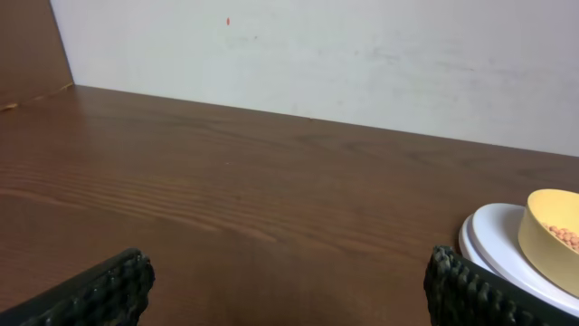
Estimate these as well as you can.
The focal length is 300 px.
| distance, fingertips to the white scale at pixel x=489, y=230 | 310 mm |
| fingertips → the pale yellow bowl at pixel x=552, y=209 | 356 mm |
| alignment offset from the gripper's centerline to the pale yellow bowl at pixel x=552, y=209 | 281 mm right, then 111 mm down |
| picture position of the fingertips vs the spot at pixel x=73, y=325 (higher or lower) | higher |
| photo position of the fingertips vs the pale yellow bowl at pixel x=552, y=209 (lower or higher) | lower |
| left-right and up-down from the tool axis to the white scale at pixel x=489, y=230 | 214 mm right, then 132 mm down |
